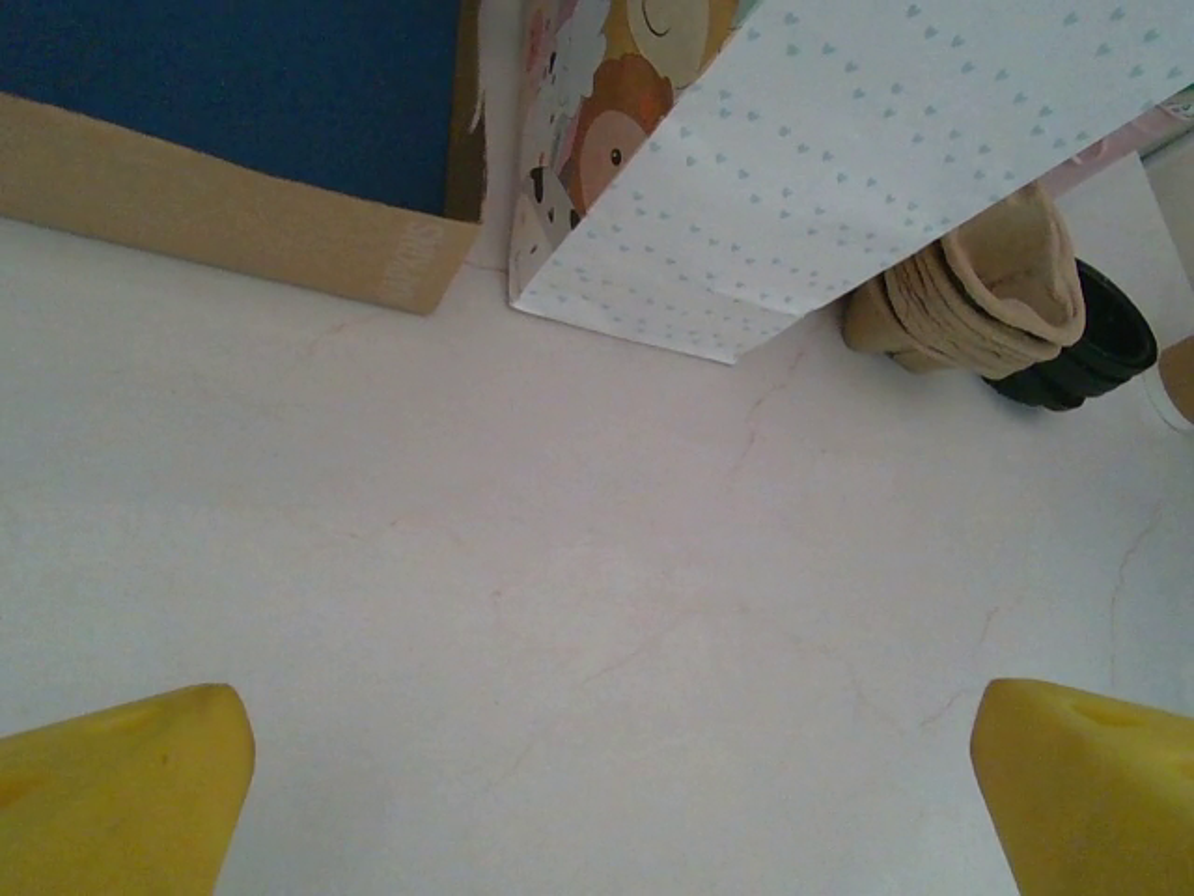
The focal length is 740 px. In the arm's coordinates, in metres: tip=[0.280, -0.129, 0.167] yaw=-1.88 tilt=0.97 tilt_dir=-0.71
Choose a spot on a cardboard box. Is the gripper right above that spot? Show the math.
Cardboard box: pixel (88, 176)
Going straight down, the gripper lands at: (354, 750)
Offset right in the picture ~ -0.098 m
Offset up in the picture ~ 0.144 m
Picture right, in the arm's axes = (cos(yaw), sin(yaw)) = (cos(-1.88), sin(-1.88)) = (-0.304, -0.953)
Picture up, in the arm's axes = (-sin(yaw), cos(yaw)) = (0.953, -0.304)
Move = offset right * picture right + offset up * picture up = -0.098 * (-0.304, -0.953) + 0.144 * (0.953, -0.304) = (0.167, 0.050) m
Target = tip + move = (0.280, -0.129) + (0.167, 0.050) = (0.447, -0.079) m
Distance to move = sqrt(0.167**2 + 0.050**2) = 0.174 m
Lined up (within 0.02 m)? 0.174 >= 0.02, so no
